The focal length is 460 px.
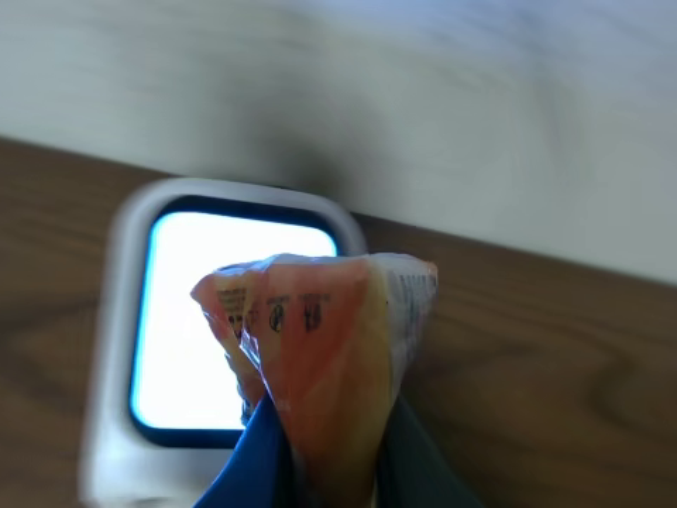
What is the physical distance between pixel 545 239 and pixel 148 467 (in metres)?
0.273

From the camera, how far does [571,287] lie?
31.9 cm

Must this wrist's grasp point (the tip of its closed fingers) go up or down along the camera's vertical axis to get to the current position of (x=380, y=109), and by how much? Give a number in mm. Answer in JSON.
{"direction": "up", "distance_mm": 109}

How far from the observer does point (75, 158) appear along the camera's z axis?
0.807 feet

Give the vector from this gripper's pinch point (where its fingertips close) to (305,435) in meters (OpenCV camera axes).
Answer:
(-0.001, -0.008, -0.027)

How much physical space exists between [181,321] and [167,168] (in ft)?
0.459

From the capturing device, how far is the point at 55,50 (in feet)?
0.712

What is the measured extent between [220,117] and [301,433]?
0.206 meters

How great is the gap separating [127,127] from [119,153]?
16 millimetres

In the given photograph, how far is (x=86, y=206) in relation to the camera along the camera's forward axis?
0.779ft

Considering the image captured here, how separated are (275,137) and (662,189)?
229mm

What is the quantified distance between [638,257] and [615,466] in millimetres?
140

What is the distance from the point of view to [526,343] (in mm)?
287

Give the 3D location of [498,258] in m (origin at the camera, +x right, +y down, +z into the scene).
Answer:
(0.107, 0.003, 0.310)

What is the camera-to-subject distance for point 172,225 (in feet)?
0.519

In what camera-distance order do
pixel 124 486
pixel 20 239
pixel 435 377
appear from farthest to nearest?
pixel 435 377 > pixel 20 239 > pixel 124 486

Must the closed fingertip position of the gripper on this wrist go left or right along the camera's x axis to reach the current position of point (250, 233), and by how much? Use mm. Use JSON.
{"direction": "left", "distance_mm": 29}

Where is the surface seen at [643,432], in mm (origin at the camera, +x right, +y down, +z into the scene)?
(187, 110, 286)

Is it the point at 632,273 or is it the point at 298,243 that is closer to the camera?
the point at 298,243

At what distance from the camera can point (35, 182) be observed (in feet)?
0.769

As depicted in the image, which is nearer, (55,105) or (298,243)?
(298,243)

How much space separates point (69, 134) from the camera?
0.243 m

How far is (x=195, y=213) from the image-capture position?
0.163 metres

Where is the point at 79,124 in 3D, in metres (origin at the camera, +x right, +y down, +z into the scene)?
(-0.140, -0.070, 0.241)

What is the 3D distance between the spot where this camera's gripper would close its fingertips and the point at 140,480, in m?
0.081

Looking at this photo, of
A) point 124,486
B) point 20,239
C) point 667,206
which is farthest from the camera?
point 667,206
